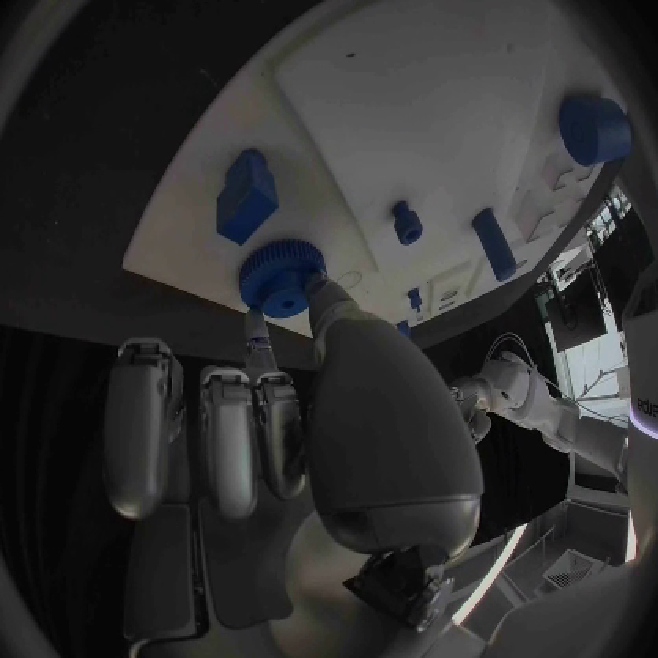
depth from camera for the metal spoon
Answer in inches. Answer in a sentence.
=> I don't see any metal spoon in this image.
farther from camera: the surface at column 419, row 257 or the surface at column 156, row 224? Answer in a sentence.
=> I think the surface at column 419, row 257.
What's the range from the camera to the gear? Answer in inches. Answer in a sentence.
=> The depth is 4.9 in.
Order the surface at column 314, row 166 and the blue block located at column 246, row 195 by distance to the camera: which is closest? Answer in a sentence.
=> The blue block located at column 246, row 195 is in front.
